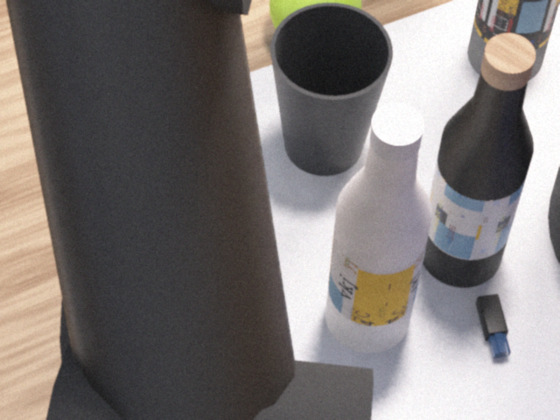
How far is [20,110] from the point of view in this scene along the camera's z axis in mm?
1138

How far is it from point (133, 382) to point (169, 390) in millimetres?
12

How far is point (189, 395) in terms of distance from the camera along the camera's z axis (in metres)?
0.483

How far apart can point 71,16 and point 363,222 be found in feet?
1.542

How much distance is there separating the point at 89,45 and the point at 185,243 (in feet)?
0.226

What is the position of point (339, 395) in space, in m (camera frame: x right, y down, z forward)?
(0.020, 0.063, 0.504)

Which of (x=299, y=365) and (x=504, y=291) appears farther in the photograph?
(x=504, y=291)

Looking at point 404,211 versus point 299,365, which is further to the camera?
point 404,211

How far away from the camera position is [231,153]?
1.573ft

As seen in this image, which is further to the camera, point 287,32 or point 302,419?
point 287,32

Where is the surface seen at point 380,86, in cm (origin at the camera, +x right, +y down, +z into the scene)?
(6.9, -8.5, 102.6)

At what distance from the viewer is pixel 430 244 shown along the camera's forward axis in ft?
3.425

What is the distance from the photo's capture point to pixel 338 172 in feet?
3.647

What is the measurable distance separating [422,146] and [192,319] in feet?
2.196

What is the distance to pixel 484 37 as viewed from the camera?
1.131 meters

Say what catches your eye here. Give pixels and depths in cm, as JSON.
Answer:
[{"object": "plug", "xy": [493, 325], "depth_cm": 103.6}]

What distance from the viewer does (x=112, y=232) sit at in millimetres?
474

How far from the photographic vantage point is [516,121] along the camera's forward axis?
0.925 meters
